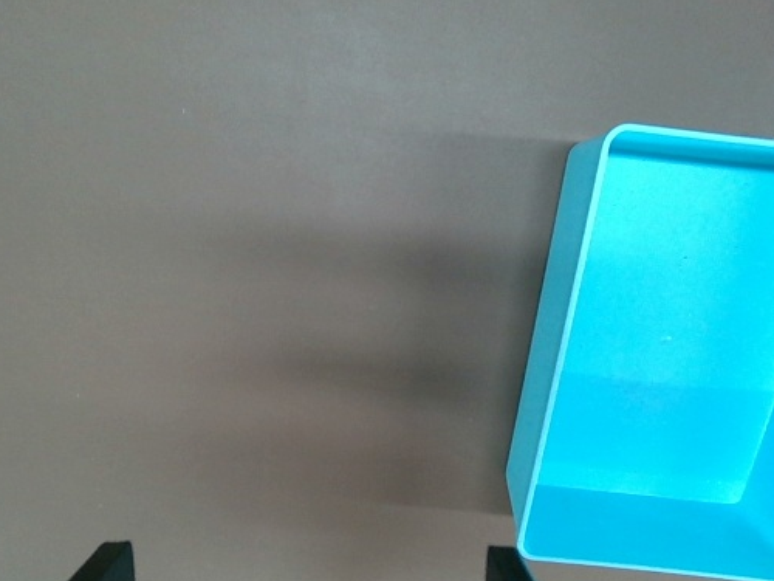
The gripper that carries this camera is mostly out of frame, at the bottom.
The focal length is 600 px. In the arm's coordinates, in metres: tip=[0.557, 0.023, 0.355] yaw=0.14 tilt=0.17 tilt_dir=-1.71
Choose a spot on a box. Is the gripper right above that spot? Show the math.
Box: at (545, 372)
Spot straight below the gripper: (358, 296)
Error right in the image: about 0.143 m
Error up in the image: about -0.044 m
Image right, in the arm's axes = (cos(yaw), sin(yaw)) = (cos(0.14), sin(0.14)) = (0.990, 0.140)
Image up, in the arm's axes = (-sin(yaw), cos(yaw)) = (-0.140, 0.990)
Move = error right * image right + error up * image up = 0.143 * (0.990, 0.140) + (-0.044) * (-0.140, 0.990) = (0.148, -0.024) m
New position = tip + move = (0.557, 0.023) + (0.148, -0.024) = (0.705, -0.001) m
Distance to move = sqrt(0.148^2 + (-0.024)^2) = 0.150 m
Lined up (within 0.02 m)? 0.150 >= 0.02, so no
